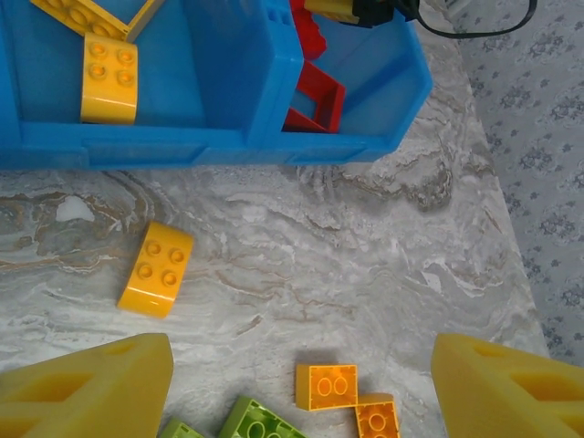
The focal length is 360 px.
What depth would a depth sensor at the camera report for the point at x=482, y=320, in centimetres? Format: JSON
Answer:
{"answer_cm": 44.7}
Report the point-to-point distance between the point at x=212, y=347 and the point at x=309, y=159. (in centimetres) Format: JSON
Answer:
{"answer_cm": 17.1}
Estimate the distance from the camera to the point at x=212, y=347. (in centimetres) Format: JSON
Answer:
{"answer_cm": 25.9}
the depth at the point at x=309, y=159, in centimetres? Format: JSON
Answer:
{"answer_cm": 31.4}
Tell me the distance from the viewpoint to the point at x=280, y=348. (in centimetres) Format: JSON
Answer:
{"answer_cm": 28.9}
